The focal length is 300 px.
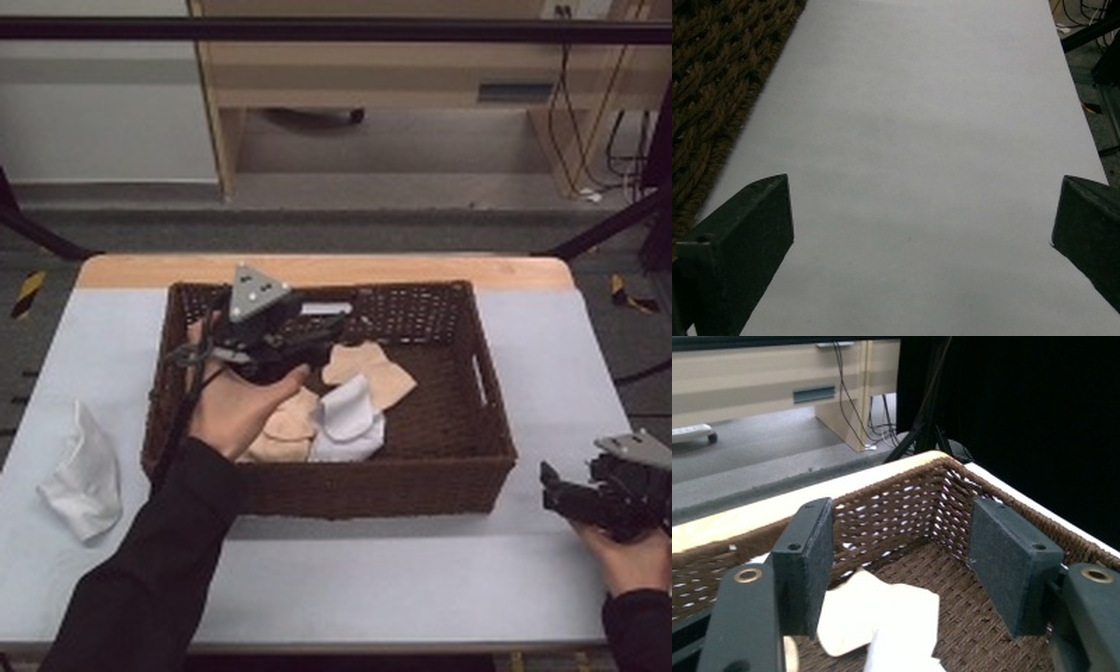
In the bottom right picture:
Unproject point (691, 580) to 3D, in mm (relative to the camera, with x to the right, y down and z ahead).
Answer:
(-152, 57, 212)

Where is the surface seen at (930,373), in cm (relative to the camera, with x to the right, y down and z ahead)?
(14.7, -57.4, 134.8)

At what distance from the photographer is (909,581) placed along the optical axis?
340 mm

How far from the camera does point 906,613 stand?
0.963ft

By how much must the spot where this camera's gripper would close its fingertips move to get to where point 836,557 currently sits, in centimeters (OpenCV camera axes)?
(-5.8, 4.5, 18.1)

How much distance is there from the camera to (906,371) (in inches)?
55.75

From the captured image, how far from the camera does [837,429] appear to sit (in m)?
1.85

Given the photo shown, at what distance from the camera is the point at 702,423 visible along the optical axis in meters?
1.18

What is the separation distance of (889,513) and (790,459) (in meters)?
1.44

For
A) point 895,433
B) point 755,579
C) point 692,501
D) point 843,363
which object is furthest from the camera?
point 895,433

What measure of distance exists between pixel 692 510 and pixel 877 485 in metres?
1.27

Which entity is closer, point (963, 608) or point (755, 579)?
point (755, 579)

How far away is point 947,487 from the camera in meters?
0.35

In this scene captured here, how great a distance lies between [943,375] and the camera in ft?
4.39

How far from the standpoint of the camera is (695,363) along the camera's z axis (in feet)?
3.47

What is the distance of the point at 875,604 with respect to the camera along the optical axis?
0.30 metres

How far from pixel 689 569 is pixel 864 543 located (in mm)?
159

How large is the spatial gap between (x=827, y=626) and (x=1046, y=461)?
4.210 feet

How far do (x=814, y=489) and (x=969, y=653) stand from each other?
0.31 m

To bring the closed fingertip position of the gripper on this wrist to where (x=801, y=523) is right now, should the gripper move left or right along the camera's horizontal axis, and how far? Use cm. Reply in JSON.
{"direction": "left", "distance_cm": 2.7}

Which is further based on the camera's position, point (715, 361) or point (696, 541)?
point (715, 361)

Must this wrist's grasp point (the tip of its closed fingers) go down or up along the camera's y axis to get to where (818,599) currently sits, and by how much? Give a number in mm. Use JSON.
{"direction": "down", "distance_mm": 19}

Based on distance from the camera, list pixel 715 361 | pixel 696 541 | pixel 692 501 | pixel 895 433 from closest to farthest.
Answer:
pixel 696 541 → pixel 715 361 → pixel 692 501 → pixel 895 433

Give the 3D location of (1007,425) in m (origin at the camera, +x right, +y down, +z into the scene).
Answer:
(0.494, -0.355, 1.406)

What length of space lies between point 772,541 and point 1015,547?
210mm

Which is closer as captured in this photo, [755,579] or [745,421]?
[755,579]

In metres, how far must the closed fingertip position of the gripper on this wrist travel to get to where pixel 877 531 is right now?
0.21
